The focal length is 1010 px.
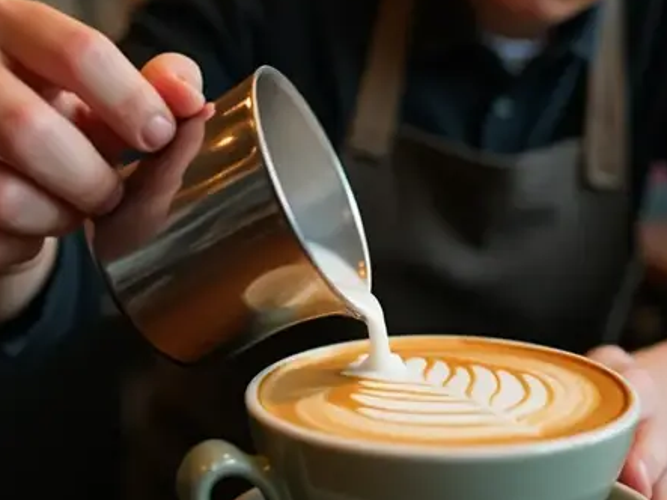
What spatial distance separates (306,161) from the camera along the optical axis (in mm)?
692

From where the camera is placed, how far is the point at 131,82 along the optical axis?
55 cm

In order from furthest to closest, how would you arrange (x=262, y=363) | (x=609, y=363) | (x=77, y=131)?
(x=262, y=363), (x=609, y=363), (x=77, y=131)

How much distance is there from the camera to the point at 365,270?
698mm

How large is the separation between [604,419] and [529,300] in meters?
0.67

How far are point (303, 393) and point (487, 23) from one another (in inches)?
30.4

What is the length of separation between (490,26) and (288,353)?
0.46m

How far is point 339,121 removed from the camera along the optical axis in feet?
3.80

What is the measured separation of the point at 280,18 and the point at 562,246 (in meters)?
0.42

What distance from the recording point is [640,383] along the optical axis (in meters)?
0.65

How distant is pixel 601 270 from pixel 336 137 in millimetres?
361

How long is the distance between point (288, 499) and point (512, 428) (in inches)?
4.5

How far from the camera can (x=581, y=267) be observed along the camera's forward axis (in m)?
1.19

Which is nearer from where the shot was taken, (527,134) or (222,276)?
(222,276)

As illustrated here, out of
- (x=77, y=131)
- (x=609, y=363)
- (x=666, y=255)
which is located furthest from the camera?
(x=666, y=255)

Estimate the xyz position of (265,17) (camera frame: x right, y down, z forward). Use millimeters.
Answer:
(-75, -259, 1115)

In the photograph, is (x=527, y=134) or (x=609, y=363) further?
(x=527, y=134)

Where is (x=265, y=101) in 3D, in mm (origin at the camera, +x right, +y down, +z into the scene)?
(-40, -89, 602)

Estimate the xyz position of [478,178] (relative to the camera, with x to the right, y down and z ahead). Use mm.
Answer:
(161, -80, 1112)

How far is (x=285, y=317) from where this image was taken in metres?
0.59

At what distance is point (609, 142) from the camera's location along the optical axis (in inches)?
47.4

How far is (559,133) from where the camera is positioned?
122 cm

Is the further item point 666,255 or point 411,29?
point 666,255
